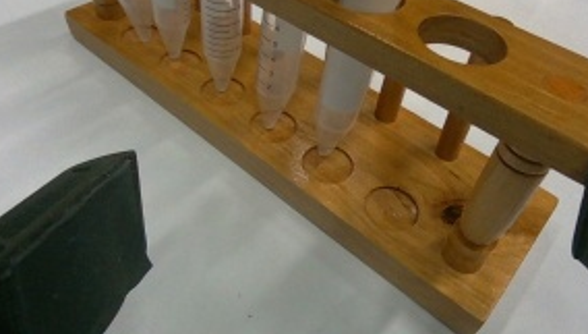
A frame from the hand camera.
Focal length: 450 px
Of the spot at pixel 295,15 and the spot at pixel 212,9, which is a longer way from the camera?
The spot at pixel 212,9

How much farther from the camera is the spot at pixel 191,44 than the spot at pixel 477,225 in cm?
9 centimeters

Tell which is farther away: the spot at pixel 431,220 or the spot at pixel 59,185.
The spot at pixel 431,220

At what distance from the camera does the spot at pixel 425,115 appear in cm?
22 centimeters

